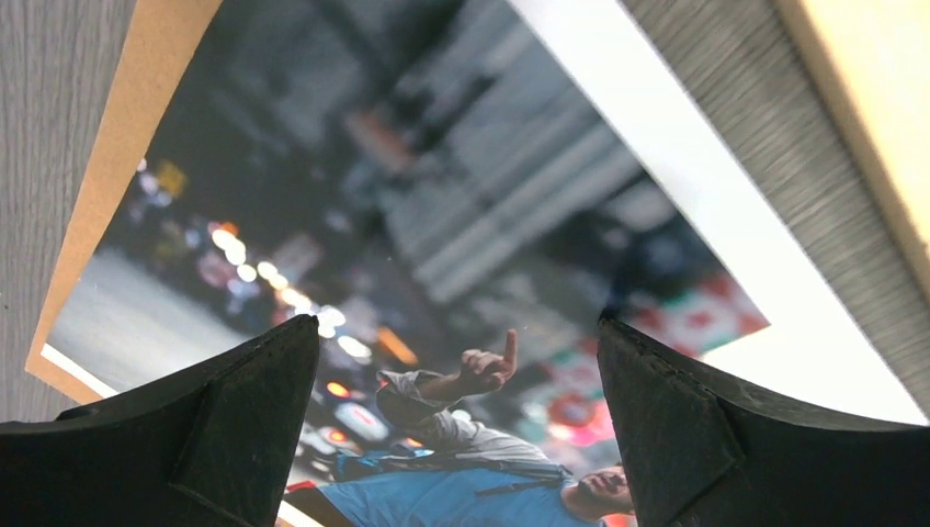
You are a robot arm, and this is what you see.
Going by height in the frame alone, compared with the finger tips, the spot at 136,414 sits lower.
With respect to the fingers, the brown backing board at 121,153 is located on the left.
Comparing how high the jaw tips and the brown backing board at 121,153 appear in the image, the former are lower.
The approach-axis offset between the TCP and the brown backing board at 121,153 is 4.8cm.
